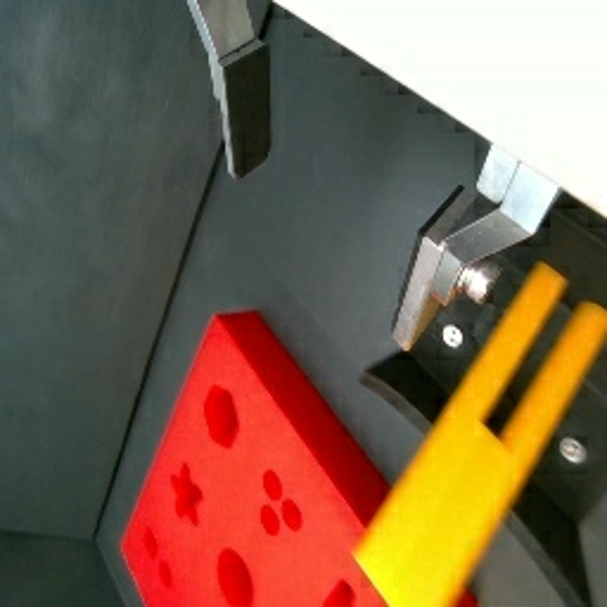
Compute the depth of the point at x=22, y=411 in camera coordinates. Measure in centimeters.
I'd estimate 39.6 cm.

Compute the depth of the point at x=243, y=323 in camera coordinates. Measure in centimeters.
I'd estimate 30.1 cm.

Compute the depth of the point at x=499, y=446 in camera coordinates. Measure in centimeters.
I'd estimate 17.1 cm.

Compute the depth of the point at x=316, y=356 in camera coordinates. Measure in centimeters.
I'd estimate 29.6 cm.

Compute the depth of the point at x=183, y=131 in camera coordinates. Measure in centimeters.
I'd estimate 32.3 cm.

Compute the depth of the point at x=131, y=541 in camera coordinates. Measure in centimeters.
I'd estimate 35.9 cm.

